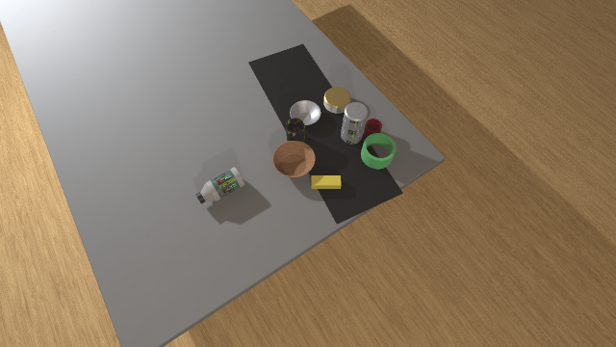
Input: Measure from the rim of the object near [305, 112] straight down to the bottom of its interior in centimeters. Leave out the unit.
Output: 2.5
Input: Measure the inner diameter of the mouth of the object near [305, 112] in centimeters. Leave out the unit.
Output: 9.1
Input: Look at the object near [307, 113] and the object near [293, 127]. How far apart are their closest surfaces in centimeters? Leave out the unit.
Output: 1.0
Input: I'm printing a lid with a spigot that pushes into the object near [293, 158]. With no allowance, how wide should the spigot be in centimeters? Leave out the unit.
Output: 11.5
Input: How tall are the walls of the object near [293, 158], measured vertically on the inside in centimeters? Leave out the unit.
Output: 3.6
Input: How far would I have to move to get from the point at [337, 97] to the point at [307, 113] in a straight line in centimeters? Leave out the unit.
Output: 10.5
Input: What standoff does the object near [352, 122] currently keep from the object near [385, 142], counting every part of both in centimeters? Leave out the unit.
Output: 2.0
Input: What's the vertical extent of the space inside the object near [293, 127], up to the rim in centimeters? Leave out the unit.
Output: 7.0
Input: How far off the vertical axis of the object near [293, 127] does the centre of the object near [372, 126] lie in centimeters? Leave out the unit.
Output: 23.3
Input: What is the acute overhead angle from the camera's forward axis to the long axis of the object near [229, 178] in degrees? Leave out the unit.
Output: 55
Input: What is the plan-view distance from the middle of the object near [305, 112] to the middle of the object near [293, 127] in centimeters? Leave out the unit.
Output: 8.5
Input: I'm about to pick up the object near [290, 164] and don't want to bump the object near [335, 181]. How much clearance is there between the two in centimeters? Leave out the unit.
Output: 1.3
